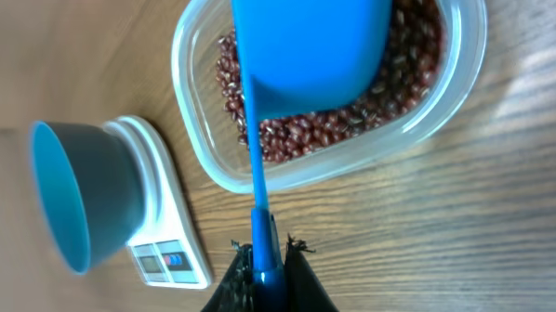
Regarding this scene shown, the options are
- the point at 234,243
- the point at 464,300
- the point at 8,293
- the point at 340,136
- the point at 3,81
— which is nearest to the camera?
the point at 340,136

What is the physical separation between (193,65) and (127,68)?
0.791 feet

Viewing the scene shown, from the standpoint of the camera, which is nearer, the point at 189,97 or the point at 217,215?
the point at 189,97

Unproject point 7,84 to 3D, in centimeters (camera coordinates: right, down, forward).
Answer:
(-61.6, -16.2, 68.0)

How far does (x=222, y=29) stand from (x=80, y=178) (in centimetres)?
19.0

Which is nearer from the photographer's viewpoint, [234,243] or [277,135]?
[277,135]

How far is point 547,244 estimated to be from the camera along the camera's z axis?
5.68 inches

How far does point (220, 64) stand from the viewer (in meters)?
0.198

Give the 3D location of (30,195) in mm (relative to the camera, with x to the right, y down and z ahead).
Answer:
(-774, 123, 936)

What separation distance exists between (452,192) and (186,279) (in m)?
0.302

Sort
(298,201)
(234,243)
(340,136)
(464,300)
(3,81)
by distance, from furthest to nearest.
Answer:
1. (3,81)
2. (234,243)
3. (298,201)
4. (464,300)
5. (340,136)

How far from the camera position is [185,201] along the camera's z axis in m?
0.349

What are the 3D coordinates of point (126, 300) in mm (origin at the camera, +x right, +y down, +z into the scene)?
(-273, 261, 545)

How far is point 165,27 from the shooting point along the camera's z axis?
31.3 cm

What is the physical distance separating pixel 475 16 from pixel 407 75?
4.2 cm

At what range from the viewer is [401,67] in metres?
0.129

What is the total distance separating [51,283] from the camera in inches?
36.47

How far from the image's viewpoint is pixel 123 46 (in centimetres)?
38.0

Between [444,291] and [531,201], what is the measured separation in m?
0.072

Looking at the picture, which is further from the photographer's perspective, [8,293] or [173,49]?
[8,293]

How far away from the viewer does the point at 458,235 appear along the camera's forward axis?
169 mm

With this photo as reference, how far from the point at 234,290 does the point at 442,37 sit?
4.76 inches

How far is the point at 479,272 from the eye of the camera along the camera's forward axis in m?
0.166
